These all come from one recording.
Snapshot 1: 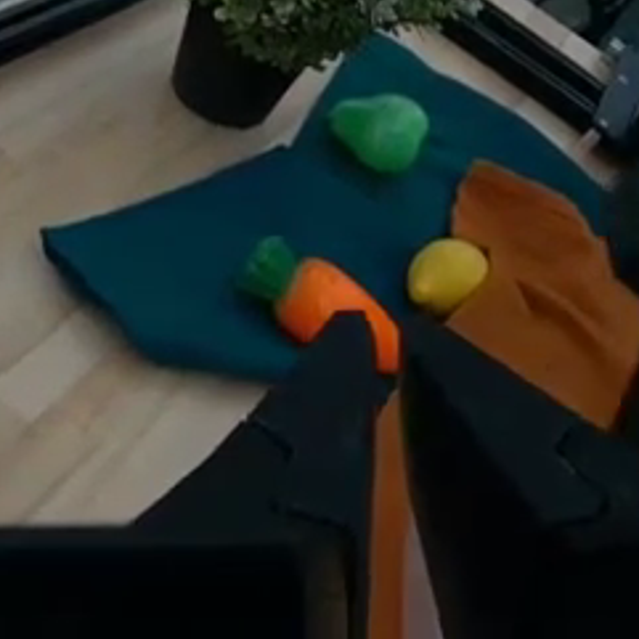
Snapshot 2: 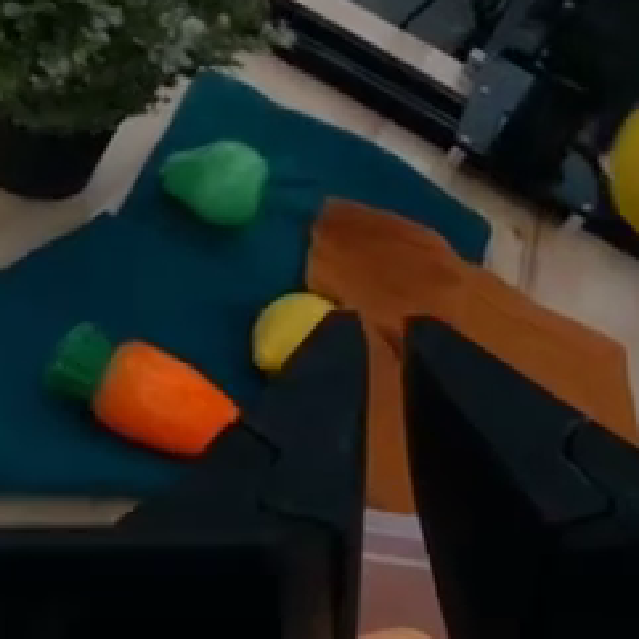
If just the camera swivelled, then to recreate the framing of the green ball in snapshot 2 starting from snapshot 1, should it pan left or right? Right.
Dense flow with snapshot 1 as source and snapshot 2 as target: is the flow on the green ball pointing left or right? Left.
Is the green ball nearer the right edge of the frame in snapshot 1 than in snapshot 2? Yes.
